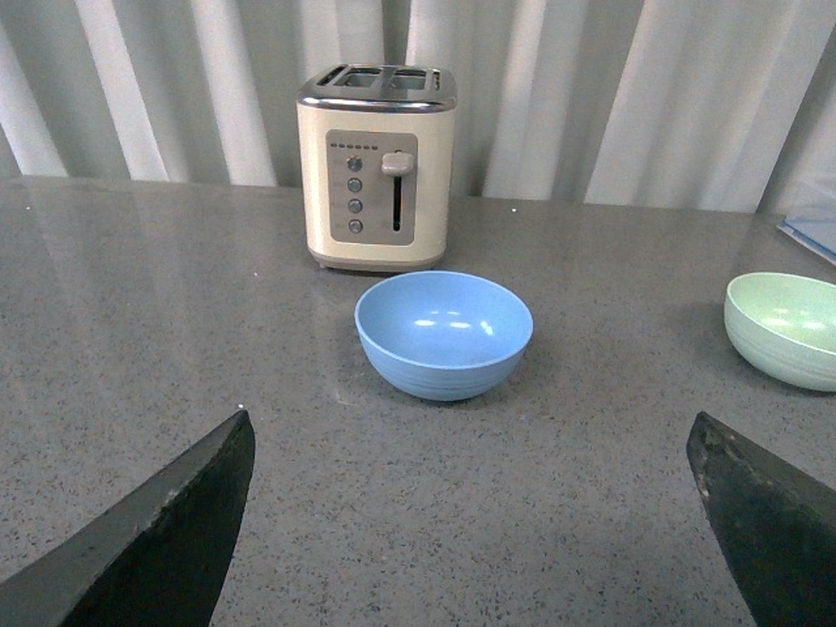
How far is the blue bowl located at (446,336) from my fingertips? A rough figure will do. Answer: ~36 cm.
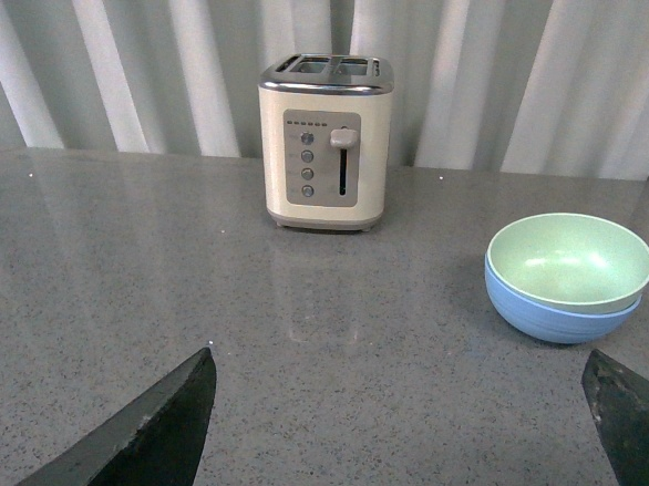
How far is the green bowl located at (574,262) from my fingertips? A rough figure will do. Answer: ~41 cm.
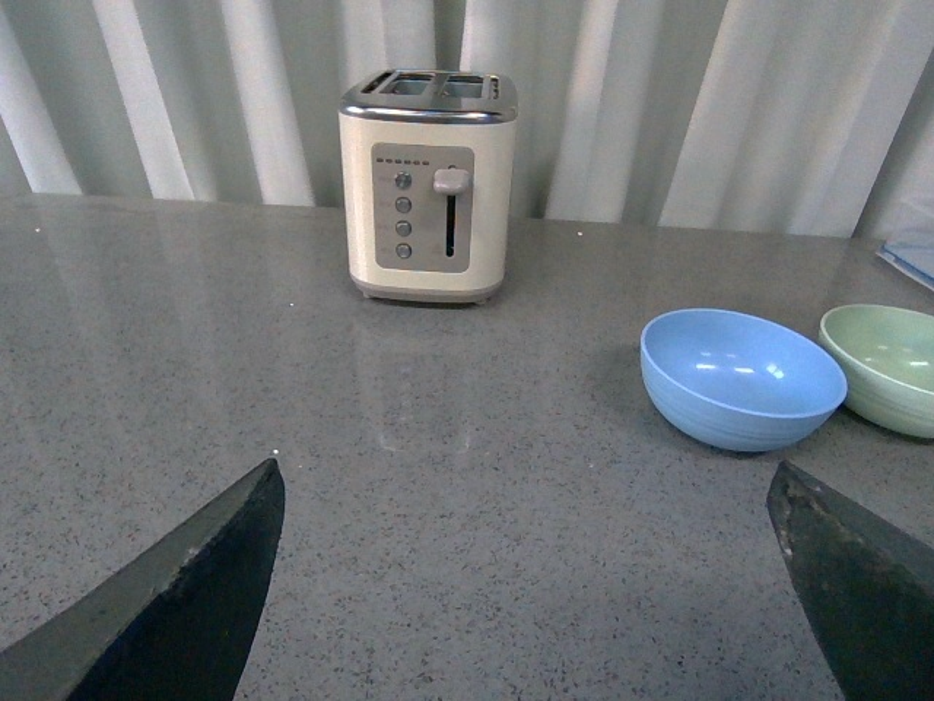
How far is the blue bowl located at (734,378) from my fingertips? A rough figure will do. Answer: ~40 cm.
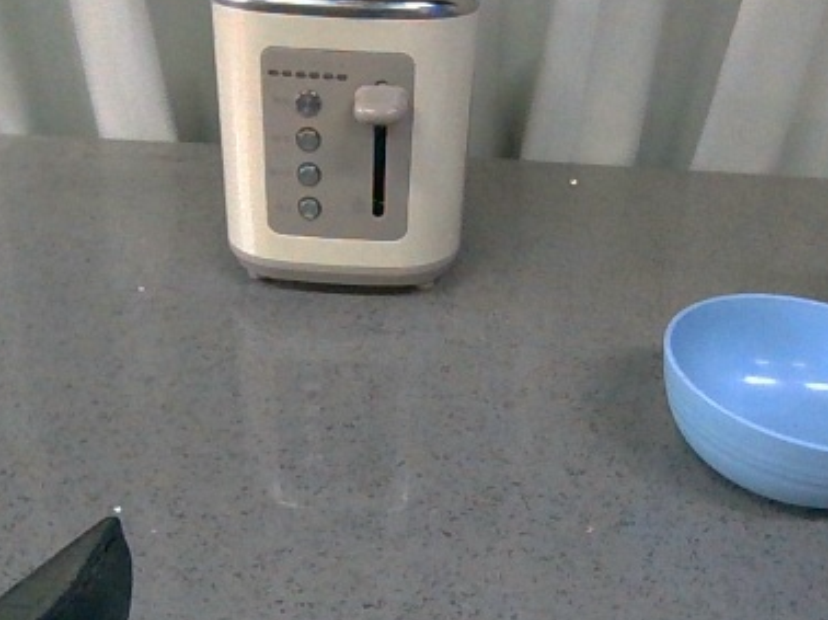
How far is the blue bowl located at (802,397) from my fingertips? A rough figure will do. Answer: ~41 cm.
